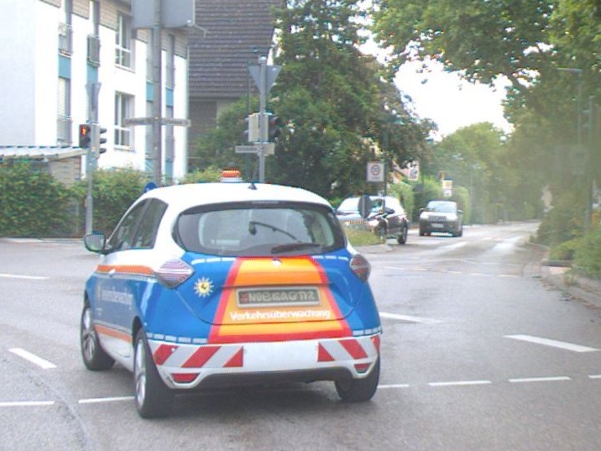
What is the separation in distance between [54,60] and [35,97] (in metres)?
1.83

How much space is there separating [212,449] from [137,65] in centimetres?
4600

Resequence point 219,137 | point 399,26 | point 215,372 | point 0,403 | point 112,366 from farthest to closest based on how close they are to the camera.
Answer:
point 219,137
point 399,26
point 112,366
point 0,403
point 215,372

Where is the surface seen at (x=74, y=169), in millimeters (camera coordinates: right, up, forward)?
(-6532, 1579, 40815)

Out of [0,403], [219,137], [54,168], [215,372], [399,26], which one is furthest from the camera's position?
[219,137]

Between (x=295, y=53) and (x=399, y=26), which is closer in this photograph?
(x=399, y=26)

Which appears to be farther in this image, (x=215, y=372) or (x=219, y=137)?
(x=219, y=137)

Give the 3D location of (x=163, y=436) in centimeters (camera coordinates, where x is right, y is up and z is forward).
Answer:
(-85, -126, 878)

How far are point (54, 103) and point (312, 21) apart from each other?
22.5 meters

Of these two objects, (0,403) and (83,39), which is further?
(83,39)

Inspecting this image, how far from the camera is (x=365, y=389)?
9.57 metres

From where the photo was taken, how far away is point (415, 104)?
220 ft

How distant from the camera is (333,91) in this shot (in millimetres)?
67017

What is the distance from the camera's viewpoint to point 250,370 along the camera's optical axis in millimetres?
8812

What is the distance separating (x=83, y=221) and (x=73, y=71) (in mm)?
8754

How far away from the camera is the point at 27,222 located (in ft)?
127

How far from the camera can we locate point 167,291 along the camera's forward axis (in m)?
9.08

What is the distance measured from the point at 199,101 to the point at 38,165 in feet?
93.0

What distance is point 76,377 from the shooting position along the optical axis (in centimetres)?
1154

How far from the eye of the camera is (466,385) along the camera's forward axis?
408 inches

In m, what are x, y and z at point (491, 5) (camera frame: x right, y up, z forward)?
(5.89, 6.50, 41.60)

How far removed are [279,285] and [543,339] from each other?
500 cm

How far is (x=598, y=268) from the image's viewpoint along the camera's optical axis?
703 inches
